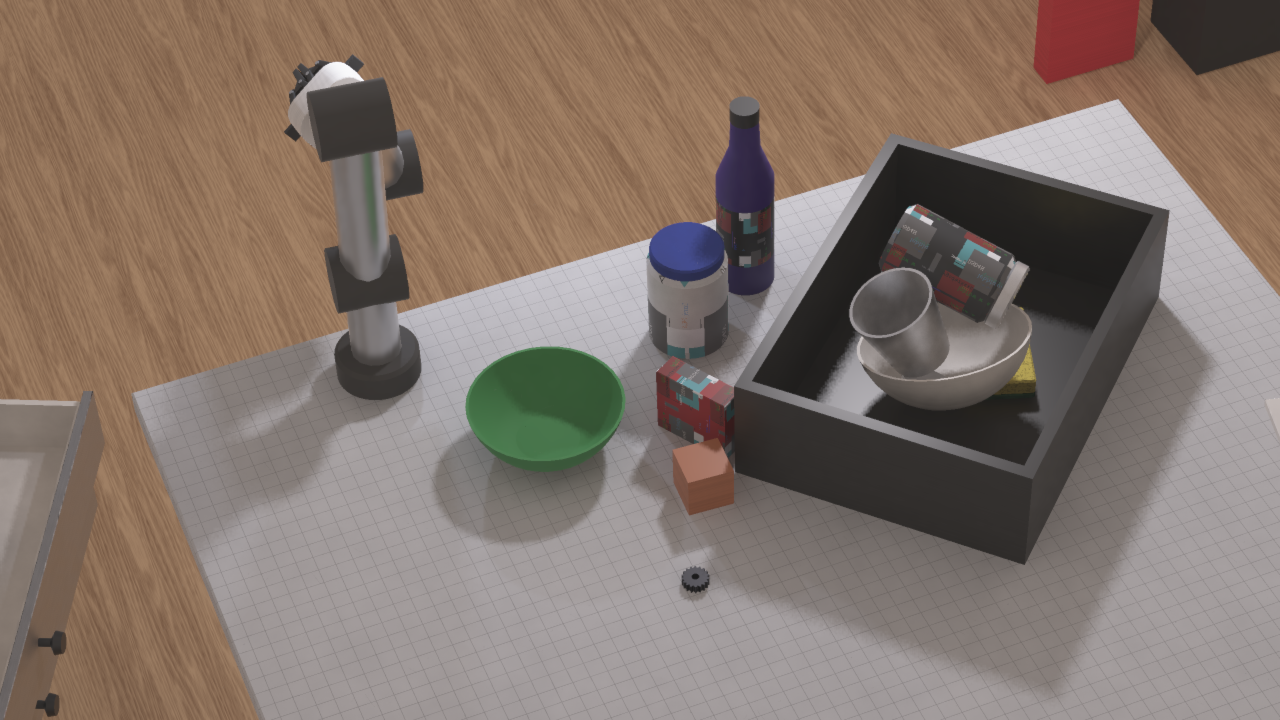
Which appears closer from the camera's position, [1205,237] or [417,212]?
[1205,237]

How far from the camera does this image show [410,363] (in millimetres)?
3017

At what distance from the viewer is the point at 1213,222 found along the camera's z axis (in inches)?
125.08

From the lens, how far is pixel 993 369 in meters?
2.870

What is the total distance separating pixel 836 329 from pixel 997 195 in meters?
0.216

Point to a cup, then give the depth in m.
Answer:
[901, 321], 2.948 m

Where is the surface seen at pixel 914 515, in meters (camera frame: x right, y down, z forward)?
(0.262, 0.148, 2.870)

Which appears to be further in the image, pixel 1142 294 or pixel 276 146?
pixel 276 146

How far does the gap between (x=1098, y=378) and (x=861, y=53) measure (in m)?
1.810

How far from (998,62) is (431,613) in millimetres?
2076

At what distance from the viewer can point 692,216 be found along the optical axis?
4.406 m

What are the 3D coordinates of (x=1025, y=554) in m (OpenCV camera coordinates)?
(0.364, 0.183, 2.837)

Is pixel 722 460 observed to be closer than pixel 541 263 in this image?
Yes

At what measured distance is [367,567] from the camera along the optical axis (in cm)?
287.1

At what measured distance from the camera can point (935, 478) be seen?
9.255 feet

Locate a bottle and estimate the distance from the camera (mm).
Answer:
(746, 202), 3028 mm

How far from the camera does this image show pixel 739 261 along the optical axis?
10.127 ft

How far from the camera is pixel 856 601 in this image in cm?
282.2

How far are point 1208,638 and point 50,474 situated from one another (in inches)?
58.16
